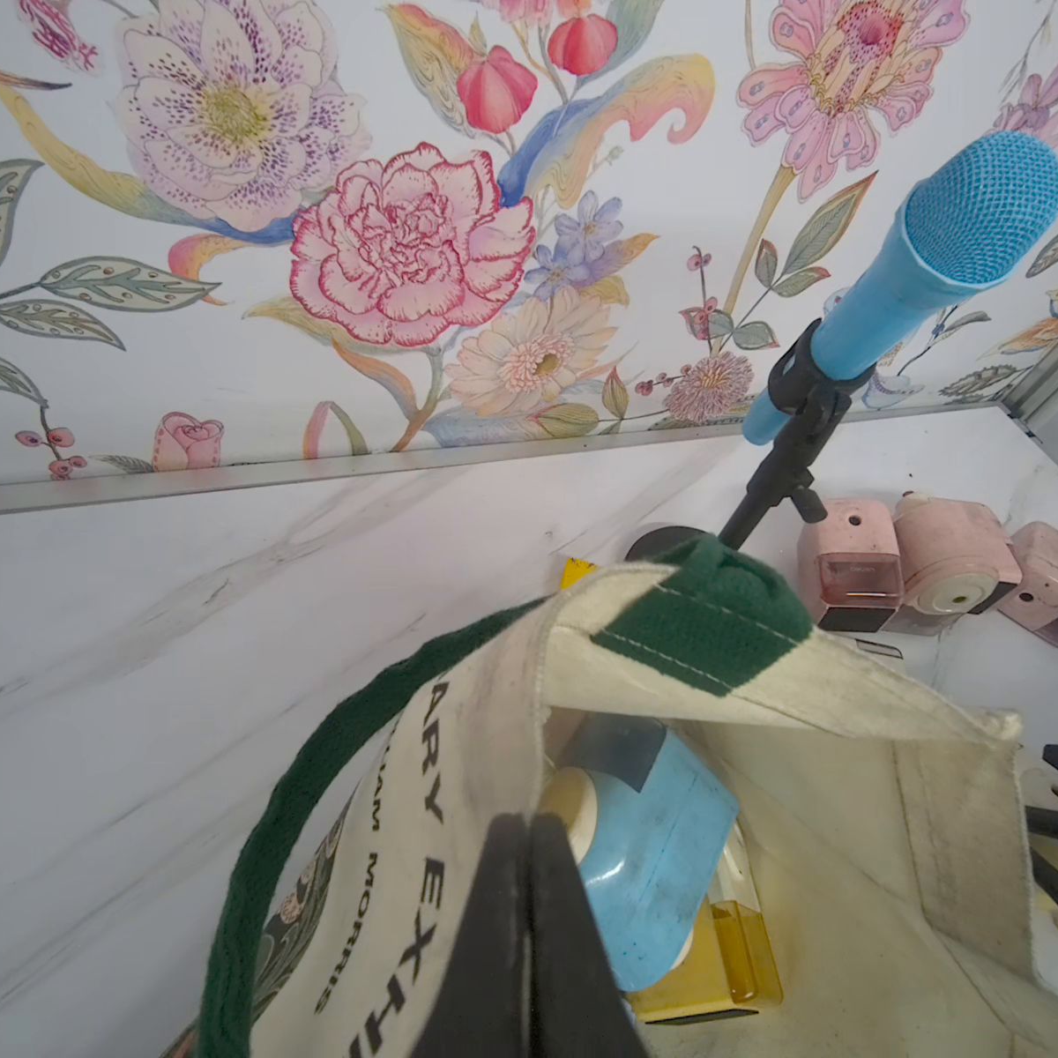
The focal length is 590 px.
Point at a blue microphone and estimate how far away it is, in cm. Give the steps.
Position in the image: (976, 214)
Opposite edges: (898, 211), (965, 297)
Size in the image = sqrt((965 - 898)**2 + (297 - 211)**2) = 109 px
Real size ~ 4.1 cm
Distance from the camera = focal length * real size / size in the image = 590 * 4.1 / 109 = 22.2 cm
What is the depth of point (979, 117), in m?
0.427
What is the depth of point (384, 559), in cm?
42.1
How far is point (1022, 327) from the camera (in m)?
0.635
